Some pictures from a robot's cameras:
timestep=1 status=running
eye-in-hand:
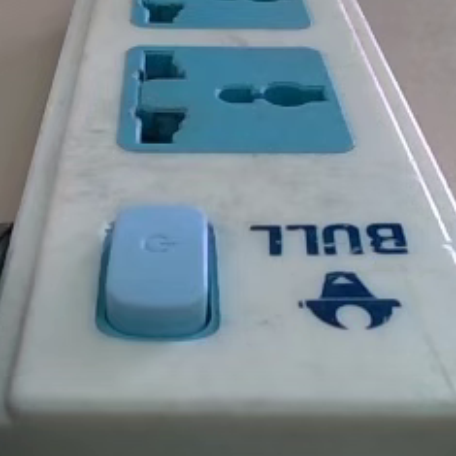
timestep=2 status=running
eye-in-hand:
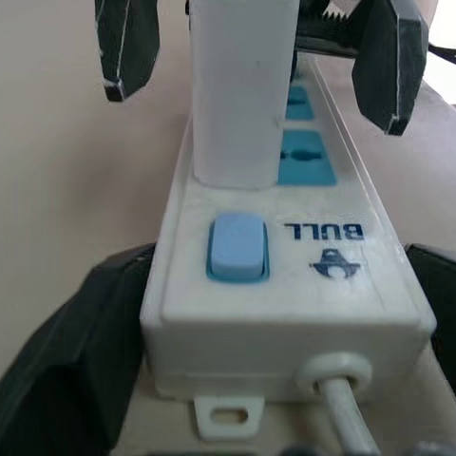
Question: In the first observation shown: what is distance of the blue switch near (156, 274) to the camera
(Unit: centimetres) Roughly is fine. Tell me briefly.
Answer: 8 centimeters from the camera.

